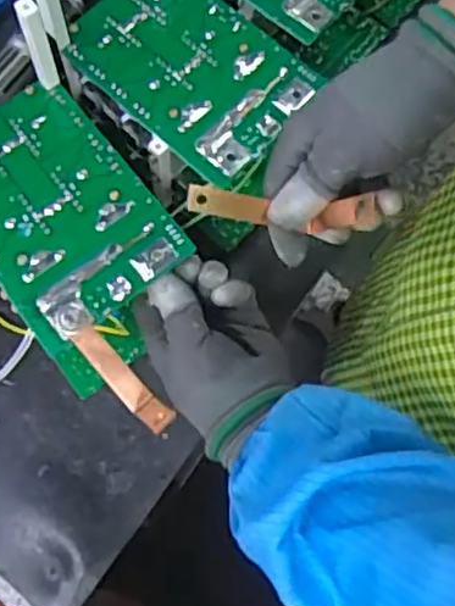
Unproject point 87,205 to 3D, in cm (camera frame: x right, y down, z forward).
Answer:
(-9.1, -6.3, 47.5)

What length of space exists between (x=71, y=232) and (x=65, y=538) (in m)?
0.23

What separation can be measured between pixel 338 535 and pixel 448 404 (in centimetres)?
13.4

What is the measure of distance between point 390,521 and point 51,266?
24.1cm

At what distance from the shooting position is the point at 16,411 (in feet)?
1.86

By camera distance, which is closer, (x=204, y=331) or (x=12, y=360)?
(x=204, y=331)

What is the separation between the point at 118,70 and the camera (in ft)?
1.64

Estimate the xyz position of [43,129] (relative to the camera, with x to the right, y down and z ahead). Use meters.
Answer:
(-0.124, -0.116, 0.486)

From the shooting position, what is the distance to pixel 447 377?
1.527 feet

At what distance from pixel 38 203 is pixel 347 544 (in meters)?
0.27

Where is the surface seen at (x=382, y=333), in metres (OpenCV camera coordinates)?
(0.109, 0.020, 0.549)

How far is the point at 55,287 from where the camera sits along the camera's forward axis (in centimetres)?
45.9

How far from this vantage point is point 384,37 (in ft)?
2.02

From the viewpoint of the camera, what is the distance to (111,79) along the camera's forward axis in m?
0.50

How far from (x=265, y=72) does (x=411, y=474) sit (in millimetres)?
276

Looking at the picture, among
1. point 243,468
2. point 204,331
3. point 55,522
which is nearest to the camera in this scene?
point 243,468

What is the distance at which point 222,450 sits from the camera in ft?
1.50

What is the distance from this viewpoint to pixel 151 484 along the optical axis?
1.853 feet

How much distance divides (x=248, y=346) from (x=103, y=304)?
0.10 m

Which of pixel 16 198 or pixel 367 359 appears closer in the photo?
pixel 16 198

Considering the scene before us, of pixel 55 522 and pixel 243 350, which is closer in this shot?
pixel 243 350

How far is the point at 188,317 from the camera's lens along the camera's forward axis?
0.46 meters

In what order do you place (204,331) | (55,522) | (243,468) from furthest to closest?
1. (55,522)
2. (204,331)
3. (243,468)
